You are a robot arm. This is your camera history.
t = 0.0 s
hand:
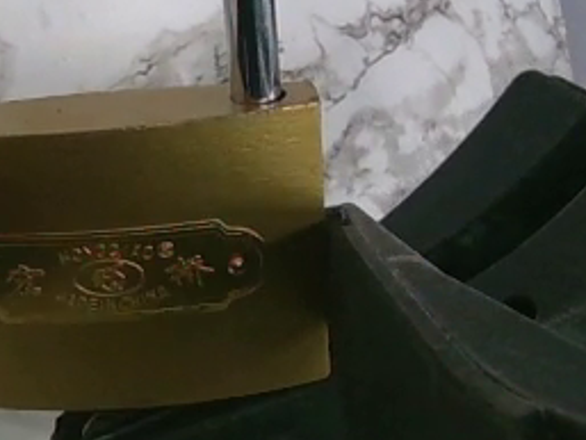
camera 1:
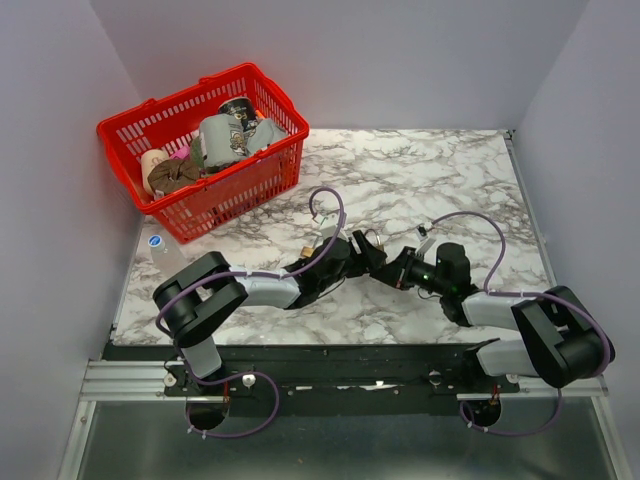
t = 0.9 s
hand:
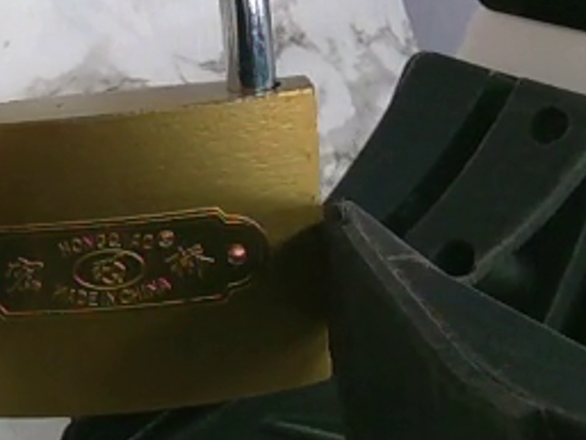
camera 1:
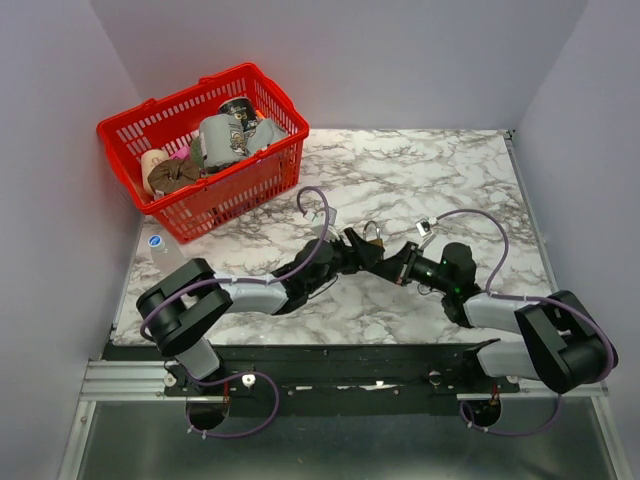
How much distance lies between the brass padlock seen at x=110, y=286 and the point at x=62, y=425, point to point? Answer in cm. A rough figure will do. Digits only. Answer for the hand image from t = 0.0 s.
4
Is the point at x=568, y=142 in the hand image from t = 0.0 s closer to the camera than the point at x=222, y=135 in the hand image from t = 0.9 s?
No.
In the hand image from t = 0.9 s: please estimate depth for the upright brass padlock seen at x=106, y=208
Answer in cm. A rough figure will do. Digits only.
13
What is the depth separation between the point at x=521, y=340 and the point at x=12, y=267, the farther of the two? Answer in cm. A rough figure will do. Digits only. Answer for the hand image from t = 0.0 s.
4
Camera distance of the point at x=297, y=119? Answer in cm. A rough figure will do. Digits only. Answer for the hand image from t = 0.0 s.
14
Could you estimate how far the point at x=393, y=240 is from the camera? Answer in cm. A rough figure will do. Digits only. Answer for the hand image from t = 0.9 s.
13
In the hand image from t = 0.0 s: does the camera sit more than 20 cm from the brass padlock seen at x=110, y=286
No.
